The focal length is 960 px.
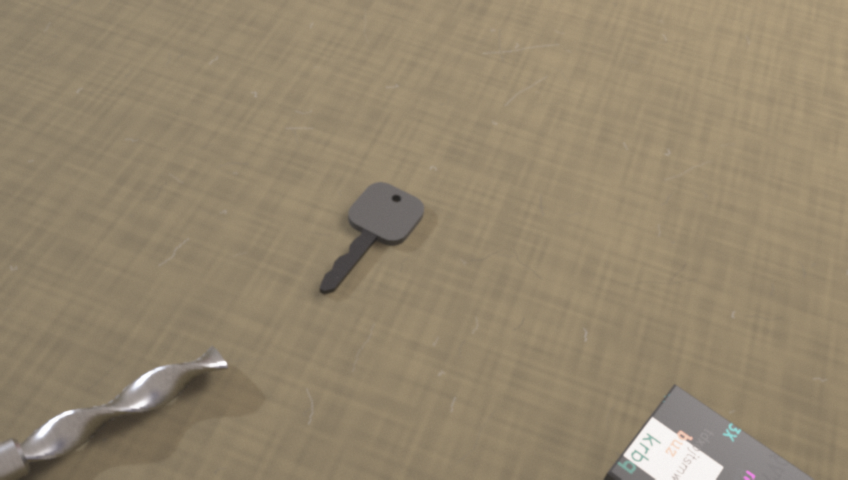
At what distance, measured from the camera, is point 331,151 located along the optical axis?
0.391 metres

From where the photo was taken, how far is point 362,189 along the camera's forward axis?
1.244 ft

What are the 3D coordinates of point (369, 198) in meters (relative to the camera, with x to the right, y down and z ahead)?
(-0.021, -0.016, 0.372)

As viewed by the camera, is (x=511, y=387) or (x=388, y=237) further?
(x=388, y=237)

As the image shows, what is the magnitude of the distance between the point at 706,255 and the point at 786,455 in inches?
3.35

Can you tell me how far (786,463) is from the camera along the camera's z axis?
27.1 cm

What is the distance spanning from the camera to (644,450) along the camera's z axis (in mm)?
269

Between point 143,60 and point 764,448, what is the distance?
293 mm

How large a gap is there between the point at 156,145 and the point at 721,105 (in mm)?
246

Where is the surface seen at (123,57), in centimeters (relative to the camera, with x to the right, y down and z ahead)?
(-12.9, -7.9, 41.4)

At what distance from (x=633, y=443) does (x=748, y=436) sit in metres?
0.034

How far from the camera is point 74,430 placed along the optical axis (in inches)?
11.61

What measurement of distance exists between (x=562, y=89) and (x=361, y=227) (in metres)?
0.124

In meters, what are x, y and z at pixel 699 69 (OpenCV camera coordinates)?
(0.128, -0.079, 0.446)

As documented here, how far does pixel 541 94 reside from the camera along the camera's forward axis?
424mm

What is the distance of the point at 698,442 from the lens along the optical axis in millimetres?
272

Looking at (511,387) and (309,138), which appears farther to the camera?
(309,138)

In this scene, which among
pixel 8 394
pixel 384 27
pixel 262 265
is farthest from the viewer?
pixel 384 27

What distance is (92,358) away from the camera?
0.320m

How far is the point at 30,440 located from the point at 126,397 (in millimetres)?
30

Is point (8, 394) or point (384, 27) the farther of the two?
point (384, 27)

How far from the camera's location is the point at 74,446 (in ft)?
0.970

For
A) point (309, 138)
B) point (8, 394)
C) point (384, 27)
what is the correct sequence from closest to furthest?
point (8, 394)
point (309, 138)
point (384, 27)
